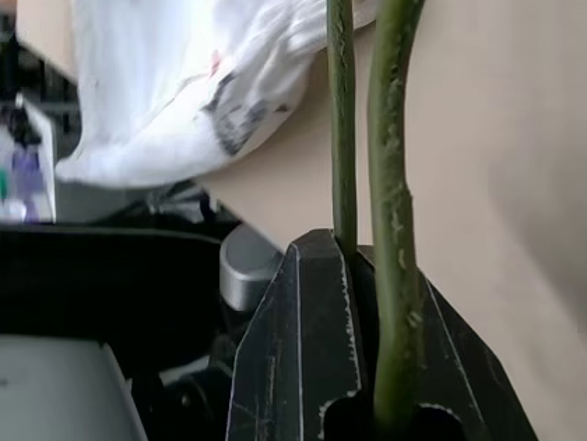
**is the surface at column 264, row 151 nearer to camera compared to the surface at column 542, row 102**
no

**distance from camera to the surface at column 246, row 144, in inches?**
about 7.6 inches

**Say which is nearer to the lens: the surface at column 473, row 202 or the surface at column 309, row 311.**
the surface at column 309, row 311

